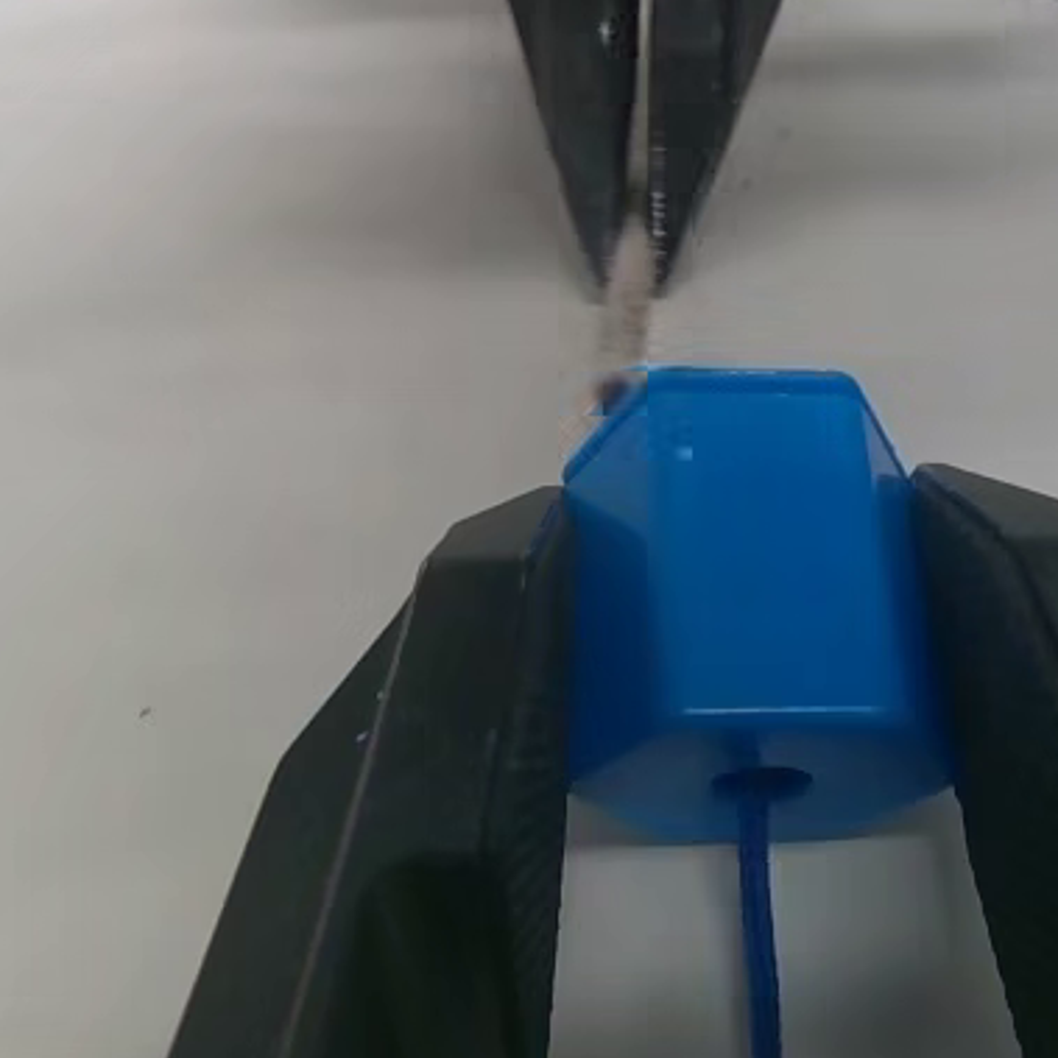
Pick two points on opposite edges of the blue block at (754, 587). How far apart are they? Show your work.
Physical size ≈ 3.5 cm
Edges: (750, 373), (759, 791)
Apparent size = √((759 − 750)² + (791 − 373)²) = 418 px
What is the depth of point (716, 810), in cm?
8.8
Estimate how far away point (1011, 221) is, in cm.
14.1
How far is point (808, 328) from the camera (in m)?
0.129
